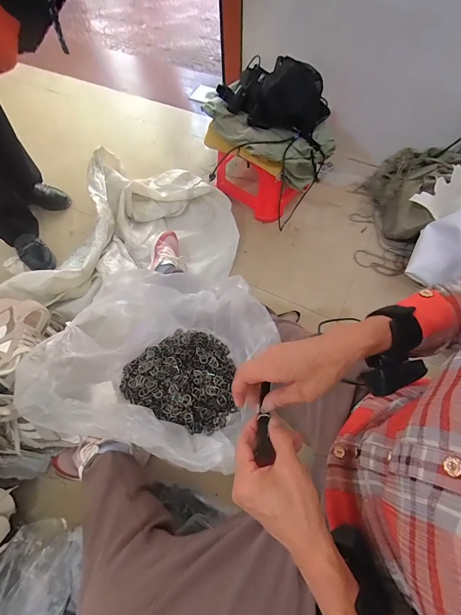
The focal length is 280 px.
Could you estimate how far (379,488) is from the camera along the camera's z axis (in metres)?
0.293

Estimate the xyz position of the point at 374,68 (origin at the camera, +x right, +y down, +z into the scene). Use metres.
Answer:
(0.454, -0.753, 0.882)

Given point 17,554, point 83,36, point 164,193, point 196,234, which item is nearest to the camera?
point 17,554

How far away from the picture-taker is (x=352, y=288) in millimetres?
989

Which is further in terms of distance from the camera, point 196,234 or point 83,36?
point 83,36

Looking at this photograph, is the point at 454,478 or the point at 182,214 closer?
the point at 454,478

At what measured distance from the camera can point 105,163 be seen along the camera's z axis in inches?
40.42

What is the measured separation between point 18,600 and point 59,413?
0.354m

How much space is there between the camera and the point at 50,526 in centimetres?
56.8

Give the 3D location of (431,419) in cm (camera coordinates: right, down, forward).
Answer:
(15.8, 8.8, 22.0)

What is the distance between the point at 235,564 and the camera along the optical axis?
34.5cm

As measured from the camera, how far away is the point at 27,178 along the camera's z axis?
1.011 metres

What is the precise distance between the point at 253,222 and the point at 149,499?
0.922 meters

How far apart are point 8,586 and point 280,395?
66.0cm

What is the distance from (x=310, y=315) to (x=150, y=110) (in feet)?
3.992

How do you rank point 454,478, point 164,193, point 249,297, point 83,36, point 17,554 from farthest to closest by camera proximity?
point 83,36
point 164,193
point 17,554
point 249,297
point 454,478

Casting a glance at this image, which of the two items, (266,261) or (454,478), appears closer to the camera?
(454,478)

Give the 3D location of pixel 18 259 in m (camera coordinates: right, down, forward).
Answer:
(-0.761, -0.172, 1.006)

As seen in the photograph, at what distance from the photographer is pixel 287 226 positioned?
106.1cm

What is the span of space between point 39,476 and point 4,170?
92.9 centimetres

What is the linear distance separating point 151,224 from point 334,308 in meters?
0.733

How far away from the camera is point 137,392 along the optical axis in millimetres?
564

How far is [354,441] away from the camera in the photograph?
1.157 feet
